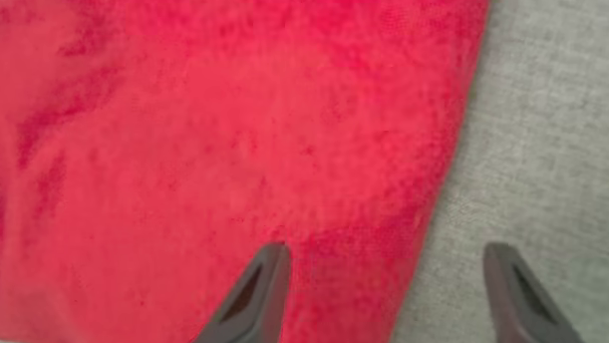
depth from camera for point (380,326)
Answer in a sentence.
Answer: The distance from the camera to point (380,326) comes out to 13.9 centimetres.
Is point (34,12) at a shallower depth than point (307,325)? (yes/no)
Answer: No.
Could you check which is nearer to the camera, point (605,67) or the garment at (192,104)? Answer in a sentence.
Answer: Comparing point (605,67) with the garment at (192,104), the nearer to the camera is point (605,67).
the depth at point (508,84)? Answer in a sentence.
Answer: In this image, the depth of point (508,84) is roughly 13.3 centimetres.
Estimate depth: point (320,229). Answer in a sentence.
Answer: The range from the camera to point (320,229) is 14.3 centimetres.
